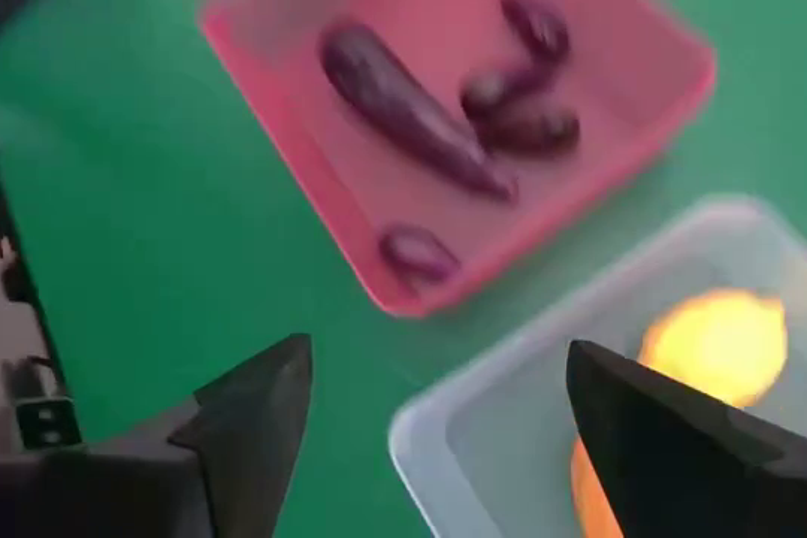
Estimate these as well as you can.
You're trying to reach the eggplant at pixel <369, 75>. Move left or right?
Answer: Left.
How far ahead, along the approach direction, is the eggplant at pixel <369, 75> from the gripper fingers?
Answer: 8.8 inches.
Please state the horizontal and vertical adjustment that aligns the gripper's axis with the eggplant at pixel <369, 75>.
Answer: 1.2 inches to the left, 2.5 inches up.
